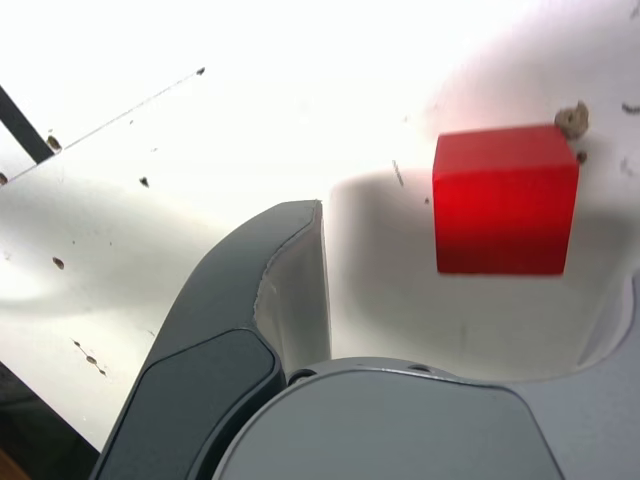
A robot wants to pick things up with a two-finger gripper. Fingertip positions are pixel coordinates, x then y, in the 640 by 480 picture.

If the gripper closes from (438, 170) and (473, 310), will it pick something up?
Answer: No

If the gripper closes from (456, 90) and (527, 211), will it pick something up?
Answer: No

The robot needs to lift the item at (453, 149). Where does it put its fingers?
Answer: [[408, 190], [593, 180]]

